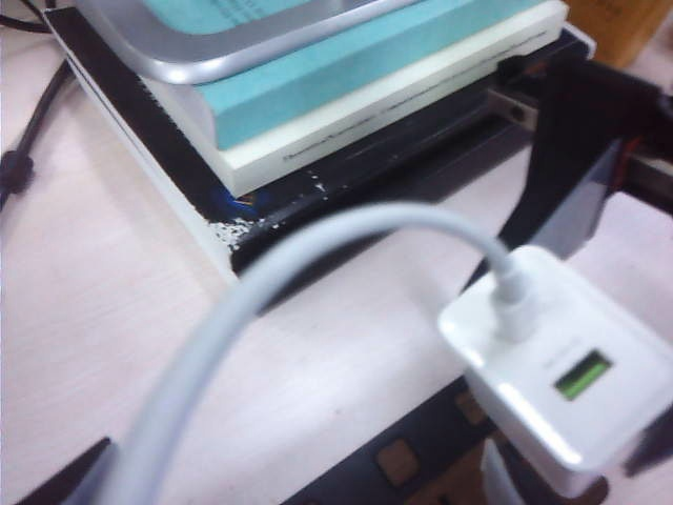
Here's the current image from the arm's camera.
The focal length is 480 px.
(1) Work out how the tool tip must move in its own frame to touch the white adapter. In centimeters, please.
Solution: 5.5 centimeters right, 0.9 centimeters up and 0.6 centimeters forward
